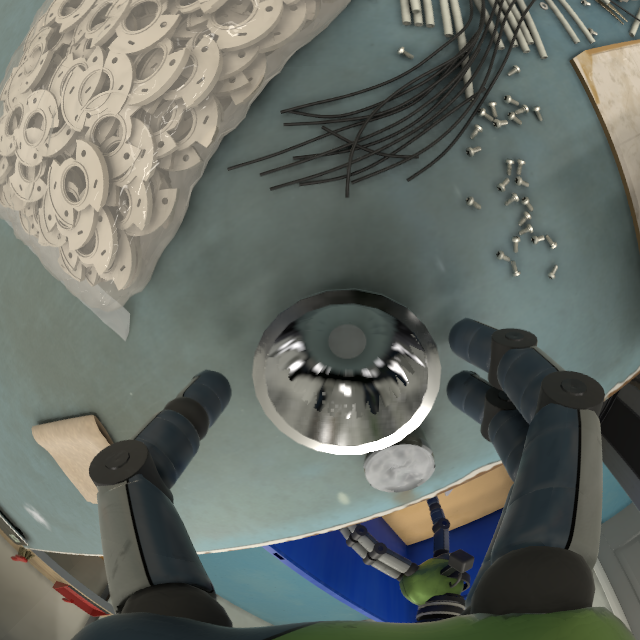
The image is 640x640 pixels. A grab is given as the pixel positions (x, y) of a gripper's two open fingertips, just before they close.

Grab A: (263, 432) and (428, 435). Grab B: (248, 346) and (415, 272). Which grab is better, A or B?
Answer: B

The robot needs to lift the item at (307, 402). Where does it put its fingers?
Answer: [[252, 348], [442, 350]]

